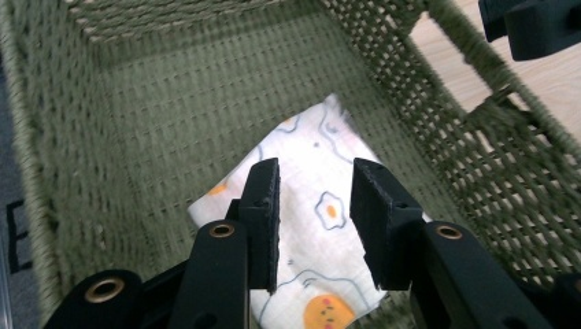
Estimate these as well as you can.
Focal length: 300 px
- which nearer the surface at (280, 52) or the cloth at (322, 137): The cloth at (322, 137)
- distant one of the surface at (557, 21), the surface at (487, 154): The surface at (487, 154)
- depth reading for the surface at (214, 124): 27.8 cm
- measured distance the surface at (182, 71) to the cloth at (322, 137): 15.9 cm
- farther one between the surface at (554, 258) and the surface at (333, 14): The surface at (333, 14)
